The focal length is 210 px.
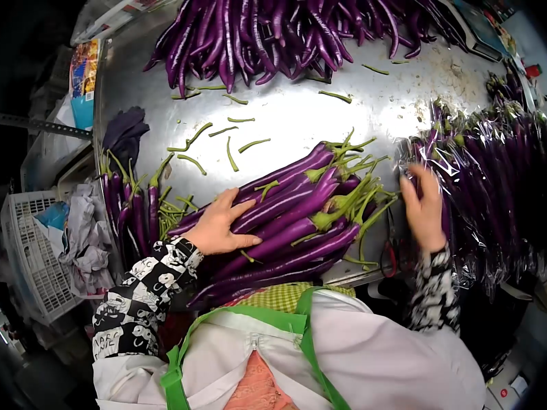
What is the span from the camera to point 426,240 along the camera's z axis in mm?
274

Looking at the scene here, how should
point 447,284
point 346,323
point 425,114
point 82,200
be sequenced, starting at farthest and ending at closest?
point 82,200 → point 425,114 → point 447,284 → point 346,323

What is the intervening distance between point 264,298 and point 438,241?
306mm

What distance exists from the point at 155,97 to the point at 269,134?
1.157 ft

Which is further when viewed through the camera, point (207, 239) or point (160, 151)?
point (160, 151)

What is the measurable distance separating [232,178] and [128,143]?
325mm

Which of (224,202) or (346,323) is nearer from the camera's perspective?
(346,323)

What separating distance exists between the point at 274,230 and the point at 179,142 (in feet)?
1.085

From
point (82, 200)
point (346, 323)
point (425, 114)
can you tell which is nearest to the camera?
point (346, 323)

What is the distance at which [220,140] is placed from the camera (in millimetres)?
474

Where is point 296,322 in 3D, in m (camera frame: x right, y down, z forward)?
(0.024, 0.116, 0.184)

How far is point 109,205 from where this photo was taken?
49.5cm

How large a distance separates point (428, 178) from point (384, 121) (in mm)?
230

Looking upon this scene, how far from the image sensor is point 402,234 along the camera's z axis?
0.453m

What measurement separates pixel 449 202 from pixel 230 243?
0.471 metres

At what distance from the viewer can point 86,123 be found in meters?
0.560

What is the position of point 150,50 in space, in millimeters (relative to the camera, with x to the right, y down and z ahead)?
(-386, -495, 445)

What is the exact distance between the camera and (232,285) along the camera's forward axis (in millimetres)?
394

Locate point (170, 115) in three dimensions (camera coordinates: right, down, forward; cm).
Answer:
(-27.2, -23.9, 47.8)

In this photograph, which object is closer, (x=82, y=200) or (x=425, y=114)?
(x=425, y=114)

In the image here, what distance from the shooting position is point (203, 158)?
18.89 inches

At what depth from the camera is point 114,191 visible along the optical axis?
48.5 cm

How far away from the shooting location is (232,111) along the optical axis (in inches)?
18.25
